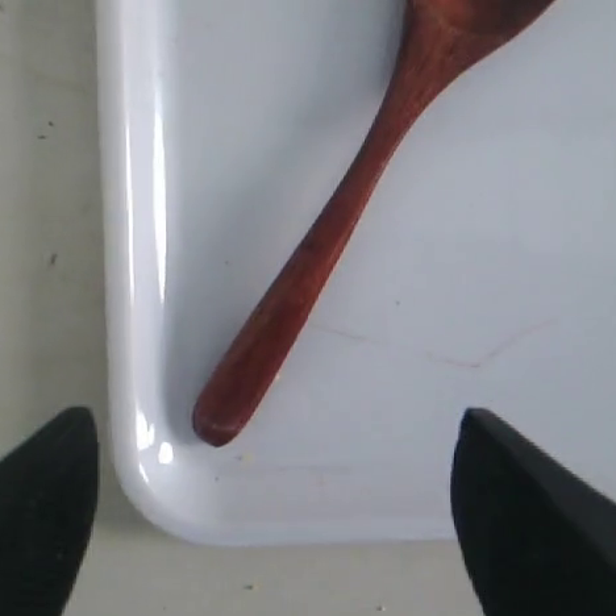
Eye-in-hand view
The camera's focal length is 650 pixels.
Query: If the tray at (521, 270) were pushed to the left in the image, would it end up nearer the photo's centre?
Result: yes
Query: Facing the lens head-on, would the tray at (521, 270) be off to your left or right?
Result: left
